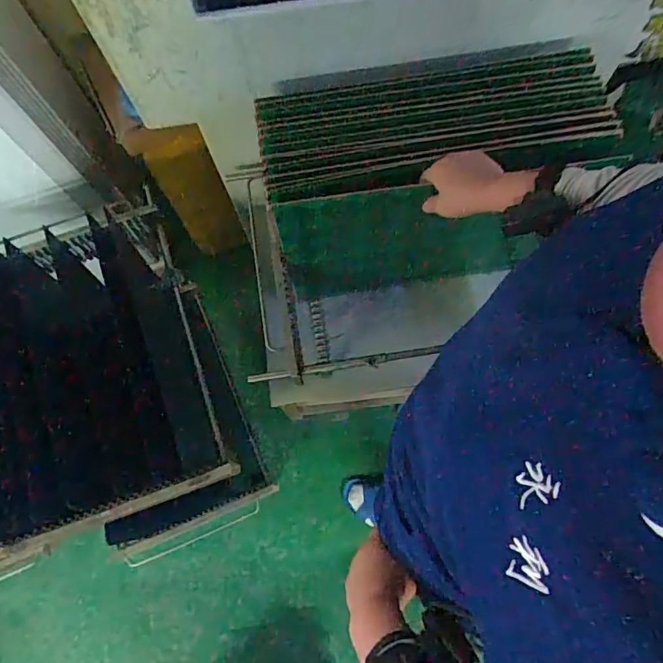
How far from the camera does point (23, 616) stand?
146.8 centimetres

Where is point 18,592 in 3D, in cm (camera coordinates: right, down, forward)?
(-89.1, 74.2, 146.4)

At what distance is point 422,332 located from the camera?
1110 mm

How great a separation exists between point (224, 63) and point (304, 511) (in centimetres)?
118.5

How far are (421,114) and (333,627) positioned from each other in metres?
1.295

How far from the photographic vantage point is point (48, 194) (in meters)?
1.279

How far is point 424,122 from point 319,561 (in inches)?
47.56

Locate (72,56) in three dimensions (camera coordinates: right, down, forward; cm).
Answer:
(-76.1, -80.8, 151.3)

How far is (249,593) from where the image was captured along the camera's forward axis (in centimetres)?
143.5

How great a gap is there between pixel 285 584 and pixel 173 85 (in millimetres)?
1276

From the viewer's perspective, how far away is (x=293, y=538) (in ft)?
4.897

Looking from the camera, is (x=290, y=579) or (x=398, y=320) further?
(x=290, y=579)

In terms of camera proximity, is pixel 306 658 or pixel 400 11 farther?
pixel 306 658

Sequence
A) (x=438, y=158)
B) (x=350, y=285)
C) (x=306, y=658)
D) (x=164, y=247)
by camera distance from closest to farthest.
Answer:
(x=438, y=158), (x=350, y=285), (x=164, y=247), (x=306, y=658)

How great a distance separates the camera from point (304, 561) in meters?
1.471

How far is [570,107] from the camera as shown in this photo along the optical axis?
0.752 metres

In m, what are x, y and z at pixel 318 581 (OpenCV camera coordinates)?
(-0.036, 0.703, 1.449)

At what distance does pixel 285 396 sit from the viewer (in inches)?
41.12

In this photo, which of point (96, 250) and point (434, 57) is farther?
point (96, 250)

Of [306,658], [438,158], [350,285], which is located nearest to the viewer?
[438,158]

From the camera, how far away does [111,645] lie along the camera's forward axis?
4.777ft

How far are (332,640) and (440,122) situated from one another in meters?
1.306

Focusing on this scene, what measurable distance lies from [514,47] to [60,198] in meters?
1.103
